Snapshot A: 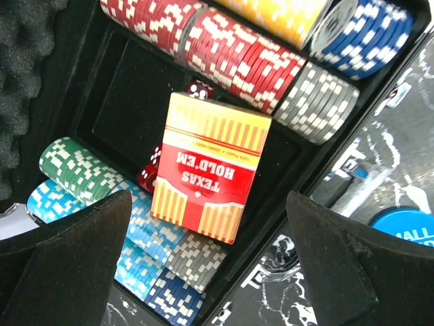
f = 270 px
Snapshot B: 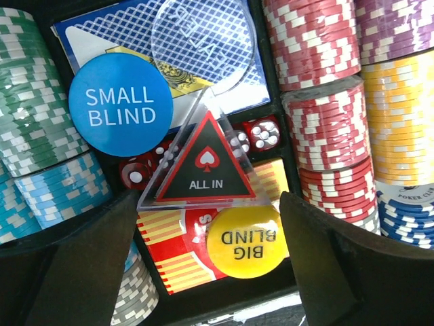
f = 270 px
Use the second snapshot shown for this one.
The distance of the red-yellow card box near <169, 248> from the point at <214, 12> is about 12.9 centimeters.
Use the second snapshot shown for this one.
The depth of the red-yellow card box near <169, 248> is 15.9 centimeters.
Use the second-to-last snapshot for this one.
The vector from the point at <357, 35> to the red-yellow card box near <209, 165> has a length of 11.0 centimeters.
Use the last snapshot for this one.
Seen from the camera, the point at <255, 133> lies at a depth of 14.4 centimeters.
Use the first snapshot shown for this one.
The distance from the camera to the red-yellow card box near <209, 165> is 17.4 centimeters.
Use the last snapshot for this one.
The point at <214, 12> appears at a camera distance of 12.4 centimeters.
